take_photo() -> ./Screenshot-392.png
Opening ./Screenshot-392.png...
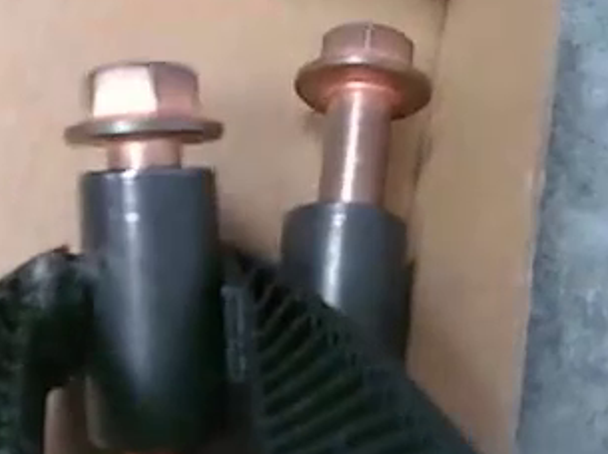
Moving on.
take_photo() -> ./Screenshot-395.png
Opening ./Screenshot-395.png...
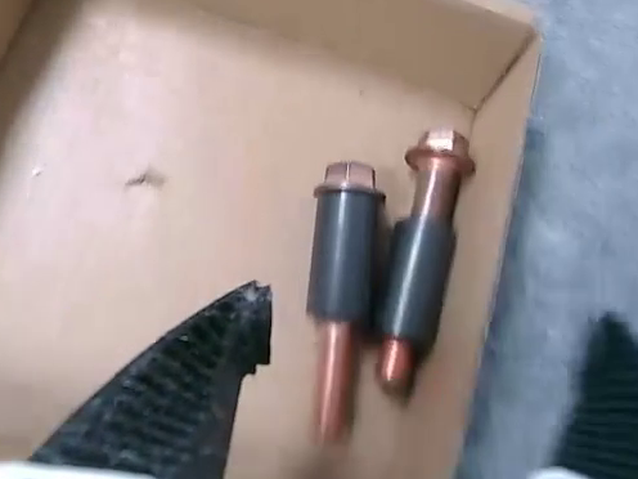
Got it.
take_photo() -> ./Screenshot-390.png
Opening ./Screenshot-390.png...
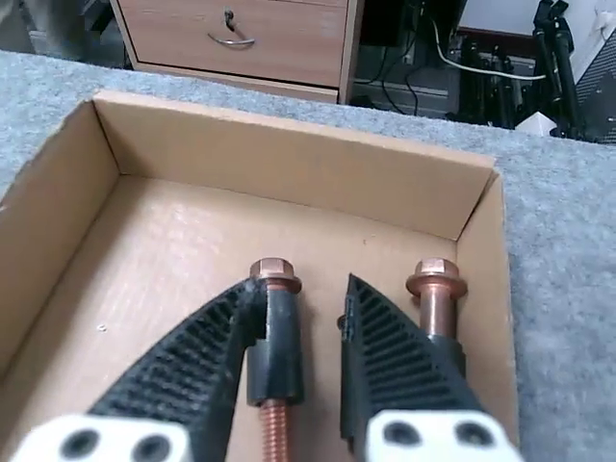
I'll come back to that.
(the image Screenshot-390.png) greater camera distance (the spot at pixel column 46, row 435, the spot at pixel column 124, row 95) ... The spot at pixel column 124, row 95
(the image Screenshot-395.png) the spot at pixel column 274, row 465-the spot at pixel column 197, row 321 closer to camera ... The spot at pixel column 197, row 321
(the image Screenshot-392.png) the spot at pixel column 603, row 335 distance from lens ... 151 mm
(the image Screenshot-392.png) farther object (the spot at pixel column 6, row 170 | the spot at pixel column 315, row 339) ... The spot at pixel column 6, row 170
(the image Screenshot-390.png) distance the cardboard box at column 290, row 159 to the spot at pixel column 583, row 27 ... 1178 mm
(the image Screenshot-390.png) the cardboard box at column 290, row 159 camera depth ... 168 mm
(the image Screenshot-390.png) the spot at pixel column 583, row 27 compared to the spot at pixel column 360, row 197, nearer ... The spot at pixel column 360, row 197
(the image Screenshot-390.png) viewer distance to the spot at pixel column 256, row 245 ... 177 mm
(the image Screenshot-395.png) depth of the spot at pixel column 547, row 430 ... 166 mm
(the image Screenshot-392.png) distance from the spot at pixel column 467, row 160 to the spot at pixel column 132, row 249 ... 50 mm
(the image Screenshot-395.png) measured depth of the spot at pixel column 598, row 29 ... 204 mm
